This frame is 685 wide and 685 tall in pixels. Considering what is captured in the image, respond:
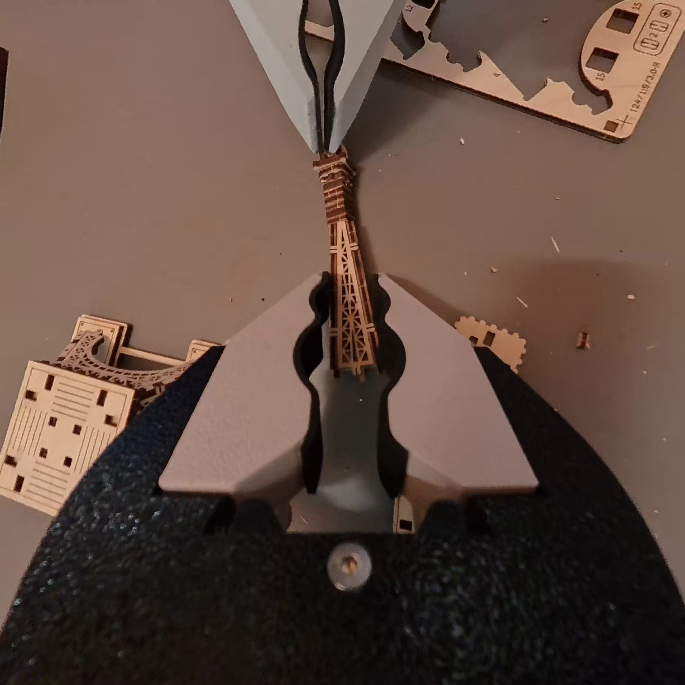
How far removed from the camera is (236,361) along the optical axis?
0.303 feet

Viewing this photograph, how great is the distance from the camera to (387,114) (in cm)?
15.6

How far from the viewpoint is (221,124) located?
0.562ft

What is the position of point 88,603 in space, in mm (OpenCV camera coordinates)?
(-34, 35, 53)

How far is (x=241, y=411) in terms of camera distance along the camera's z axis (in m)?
0.080

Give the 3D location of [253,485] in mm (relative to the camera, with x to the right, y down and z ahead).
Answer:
(-16, 25, 67)

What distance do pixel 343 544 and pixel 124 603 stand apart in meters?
0.029

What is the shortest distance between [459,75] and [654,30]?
3.02 inches

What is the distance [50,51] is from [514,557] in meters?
0.300

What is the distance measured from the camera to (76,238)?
0.596 ft

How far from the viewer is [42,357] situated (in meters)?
0.180

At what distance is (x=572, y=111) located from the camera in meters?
0.138

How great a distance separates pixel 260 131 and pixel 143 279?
0.089 m

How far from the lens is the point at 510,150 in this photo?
0.145 m

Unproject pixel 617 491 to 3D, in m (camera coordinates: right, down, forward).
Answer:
(0.048, 0.025, 0.064)

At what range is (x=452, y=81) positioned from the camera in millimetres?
149

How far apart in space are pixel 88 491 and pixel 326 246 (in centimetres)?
12.0

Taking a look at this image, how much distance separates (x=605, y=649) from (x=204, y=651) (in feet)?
0.154
